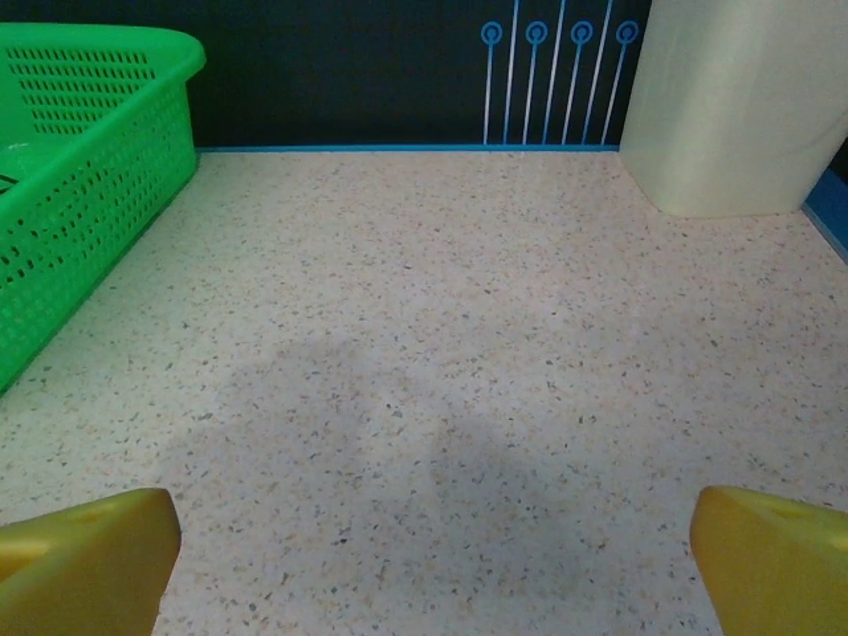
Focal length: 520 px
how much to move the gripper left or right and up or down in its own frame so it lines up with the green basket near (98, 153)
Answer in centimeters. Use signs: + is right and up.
(-19.0, 3.0)
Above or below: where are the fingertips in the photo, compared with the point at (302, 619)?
above
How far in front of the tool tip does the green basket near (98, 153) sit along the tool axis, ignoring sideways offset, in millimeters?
238
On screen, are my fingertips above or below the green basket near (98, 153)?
below
